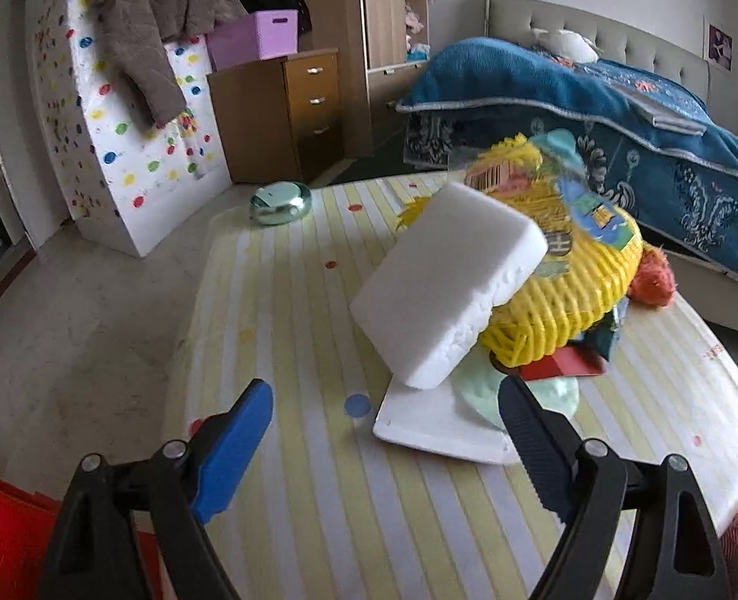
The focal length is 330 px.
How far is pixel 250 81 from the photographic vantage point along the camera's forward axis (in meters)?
1.043

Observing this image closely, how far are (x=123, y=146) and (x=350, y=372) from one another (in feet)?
4.184

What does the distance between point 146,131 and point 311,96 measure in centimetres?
69.1

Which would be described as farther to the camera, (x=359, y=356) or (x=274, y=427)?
(x=359, y=356)

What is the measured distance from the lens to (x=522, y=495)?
0.126 m

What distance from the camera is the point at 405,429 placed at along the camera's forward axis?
155 millimetres

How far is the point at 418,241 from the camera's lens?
0.576 feet

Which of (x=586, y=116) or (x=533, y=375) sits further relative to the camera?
(x=586, y=116)

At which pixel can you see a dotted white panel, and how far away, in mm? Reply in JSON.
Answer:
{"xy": [121, 152], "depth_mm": 857}

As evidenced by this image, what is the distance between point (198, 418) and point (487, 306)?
17.5 centimetres

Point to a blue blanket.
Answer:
(651, 137)

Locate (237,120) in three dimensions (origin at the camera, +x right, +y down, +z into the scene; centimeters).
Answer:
(-58.6, -78.4, 119.6)

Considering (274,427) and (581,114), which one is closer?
(274,427)

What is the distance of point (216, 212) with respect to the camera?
127.1cm

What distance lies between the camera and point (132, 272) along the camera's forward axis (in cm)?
104.8

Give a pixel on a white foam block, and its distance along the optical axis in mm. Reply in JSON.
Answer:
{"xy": [448, 285], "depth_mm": 155}

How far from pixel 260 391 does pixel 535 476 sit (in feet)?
0.300

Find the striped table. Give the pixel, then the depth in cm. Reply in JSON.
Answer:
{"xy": [290, 496], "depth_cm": 13.7}

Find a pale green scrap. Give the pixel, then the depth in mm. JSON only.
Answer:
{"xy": [560, 396], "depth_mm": 160}

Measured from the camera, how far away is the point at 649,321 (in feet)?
0.624

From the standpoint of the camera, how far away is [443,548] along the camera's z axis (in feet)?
0.371

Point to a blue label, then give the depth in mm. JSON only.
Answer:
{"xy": [605, 221], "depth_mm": 165}

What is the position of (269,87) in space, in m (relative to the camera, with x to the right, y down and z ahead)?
(-0.398, -0.825, 1.041)
